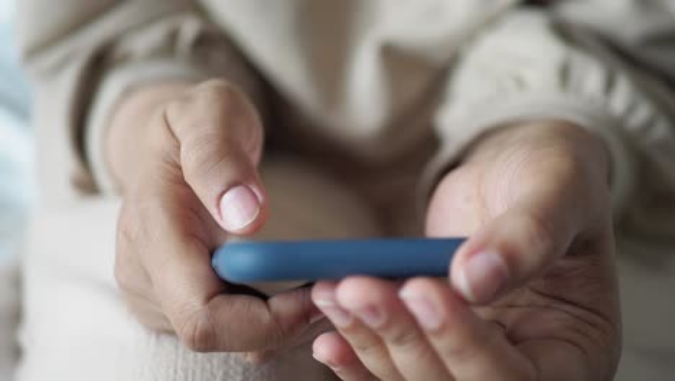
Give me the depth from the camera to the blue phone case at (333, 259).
21.6 in
